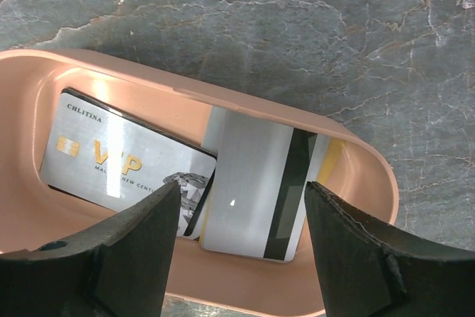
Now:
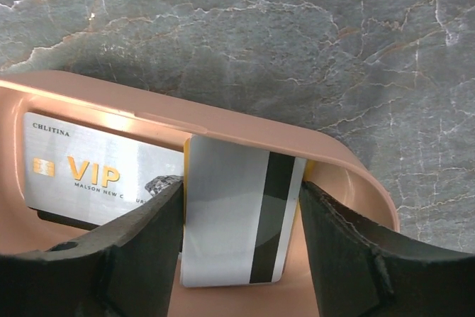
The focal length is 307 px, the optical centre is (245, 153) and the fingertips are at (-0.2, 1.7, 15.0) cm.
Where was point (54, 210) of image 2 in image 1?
[69, 188]
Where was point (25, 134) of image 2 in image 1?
[56, 112]
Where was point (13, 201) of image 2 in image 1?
[26, 174]
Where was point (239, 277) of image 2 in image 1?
[254, 251]
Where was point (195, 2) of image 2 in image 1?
out of view
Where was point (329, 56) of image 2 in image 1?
[336, 50]
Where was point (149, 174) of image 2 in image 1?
[171, 168]
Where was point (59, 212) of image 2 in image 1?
[73, 191]
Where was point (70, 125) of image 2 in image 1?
[104, 112]
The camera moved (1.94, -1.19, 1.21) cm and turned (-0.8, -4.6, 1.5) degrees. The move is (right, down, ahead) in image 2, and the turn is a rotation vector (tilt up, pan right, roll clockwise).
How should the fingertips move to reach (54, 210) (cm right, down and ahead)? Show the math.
Match in image 1: (69, 188)
Lens distortion: small
Corrected for the turn = (69, 188) rotated by (0.8, 4.6, -1.5) degrees = (101, 186)
Shift in x = 101 - 54 = 47 px
Pixels from centre = 101 - 245 = -144 px
Depth = (focal length * move right - pixels from centre * move ahead) / shift = (307 * 1.94 - (-144) * 1.21) / 47 = (595.58 - (-174.24)) / 47 = 769.82 / 47 = 16.4 cm
Right of the camera = (x - centre x) * depth / focal length = (54 - 245) * 16.4 / 307 = -10.2 cm
Down from the camera = (y - centre y) * depth / focal length = (210 - 153) * 16.4 / 307 = 3.0 cm
Offset = (right, down, depth) - fingertips = (-10.2, 3.0, 16.4) - (-0.2, 1.7, 15.0) = (-10.0, 1.3, 1.4) cm
Between the fingers? no
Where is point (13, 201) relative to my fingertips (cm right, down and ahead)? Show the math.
Match in image 1: (26, 174)
Lens distortion: small
Corrected for the turn = (26, 174) rotated by (0.8, 4.6, -1.5) degrees = (62, 174)
Shift in x = 62 - 13 = 49 px
Pixels from centre = 62 - 245 = -183 px
Depth = (focal length * move right - pixels from centre * move ahead) / shift = (307 * 1.94 - (-183) * 1.21) / 49 = (595.58 - (-221.43)) / 49 = 817.01 / 49 = 16.7 cm
Right of the camera = (x - centre x) * depth / focal length = (13 - 245) * 16.7 / 307 = -12.6 cm
Down from the camera = (y - centre y) * depth / focal length = (201 - 153) * 16.7 / 307 = 2.6 cm
Offset = (right, down, depth) - fingertips = (-12.6, 2.6, 16.7) - (-0.2, 1.7, 15.0) = (-12.4, 0.9, 1.7) cm
Between the fingers? no
